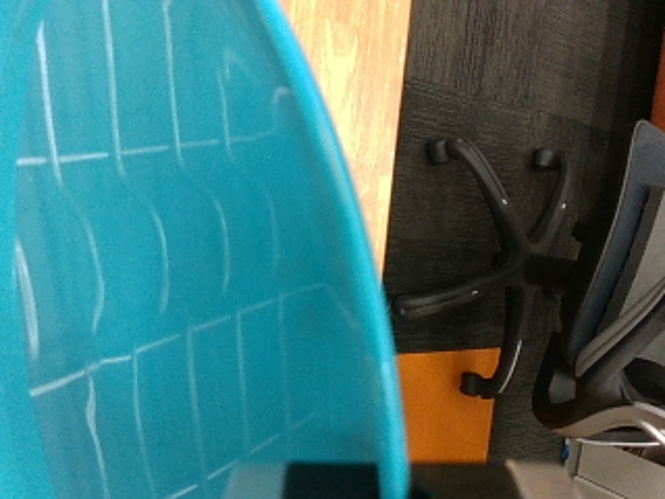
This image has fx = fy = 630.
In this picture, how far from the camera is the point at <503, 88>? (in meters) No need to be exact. Around 1.5 metres
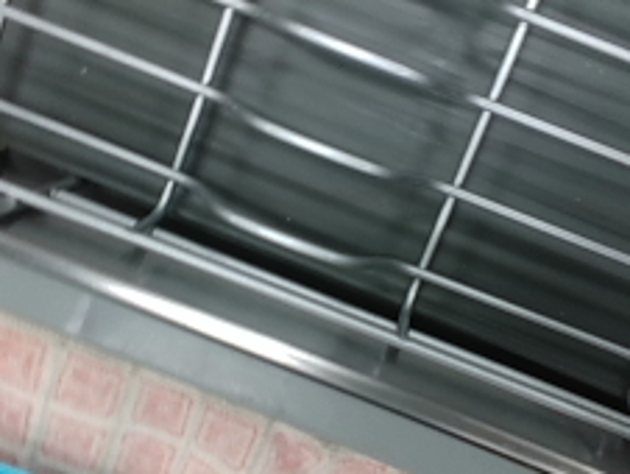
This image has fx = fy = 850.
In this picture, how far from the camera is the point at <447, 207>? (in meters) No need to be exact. Around 0.3 metres
